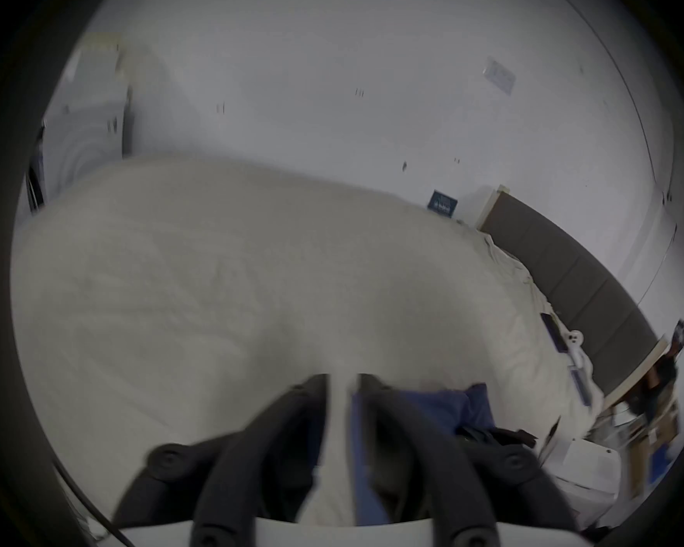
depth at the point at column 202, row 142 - 0.858 m
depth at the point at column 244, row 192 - 0.560 m
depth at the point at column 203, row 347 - 0.209 m
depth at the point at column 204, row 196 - 0.481 m
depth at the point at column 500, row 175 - 1.028 m
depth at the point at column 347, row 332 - 0.299 m
